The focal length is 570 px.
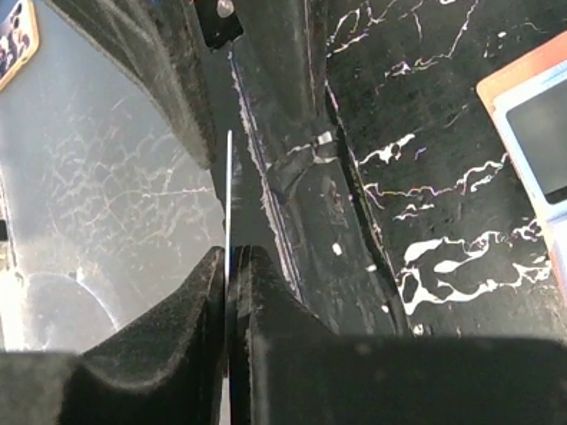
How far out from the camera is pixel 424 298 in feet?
1.12

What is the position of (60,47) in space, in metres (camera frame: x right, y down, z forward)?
(-0.255, -0.188, 0.626)

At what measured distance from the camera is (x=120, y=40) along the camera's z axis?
146 mm

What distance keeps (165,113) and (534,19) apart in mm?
238

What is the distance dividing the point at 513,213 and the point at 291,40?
0.21 m

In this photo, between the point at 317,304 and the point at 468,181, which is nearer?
the point at 468,181

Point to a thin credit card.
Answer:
(229,185)

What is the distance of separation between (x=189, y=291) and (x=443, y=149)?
0.26m

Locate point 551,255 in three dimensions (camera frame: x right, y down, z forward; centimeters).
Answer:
(13.1, 2.1, 27.9)

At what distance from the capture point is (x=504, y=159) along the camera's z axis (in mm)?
310

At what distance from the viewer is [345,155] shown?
0.38m

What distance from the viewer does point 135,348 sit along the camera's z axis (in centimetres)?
7.8

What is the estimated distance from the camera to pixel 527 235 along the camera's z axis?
30.3 cm

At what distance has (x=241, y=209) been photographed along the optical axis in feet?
1.44

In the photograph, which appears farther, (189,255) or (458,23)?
(189,255)

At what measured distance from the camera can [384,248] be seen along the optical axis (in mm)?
359

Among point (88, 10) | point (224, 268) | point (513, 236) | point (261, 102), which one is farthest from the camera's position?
point (261, 102)
